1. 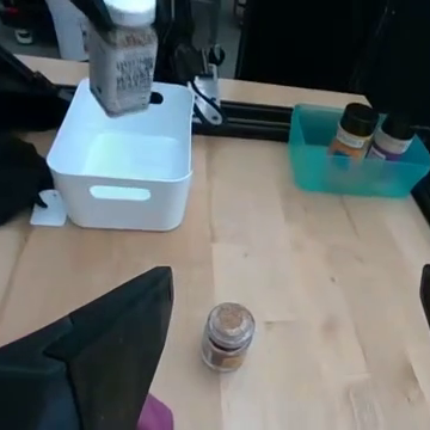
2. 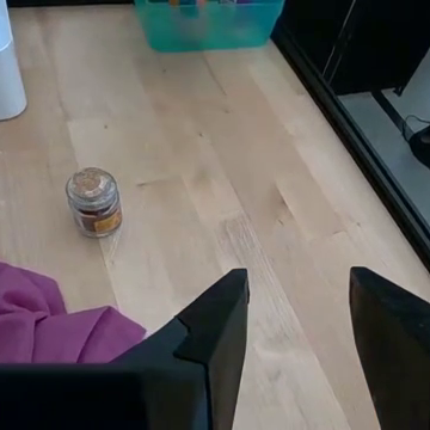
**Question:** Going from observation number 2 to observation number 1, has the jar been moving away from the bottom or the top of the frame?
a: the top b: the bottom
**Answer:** a: the top

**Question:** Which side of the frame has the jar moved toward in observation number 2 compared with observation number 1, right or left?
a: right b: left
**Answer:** b: left

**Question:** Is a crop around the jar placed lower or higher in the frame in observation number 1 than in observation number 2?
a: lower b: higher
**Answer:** a: lower

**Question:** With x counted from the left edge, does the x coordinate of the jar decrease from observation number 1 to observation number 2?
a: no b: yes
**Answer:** b: yes

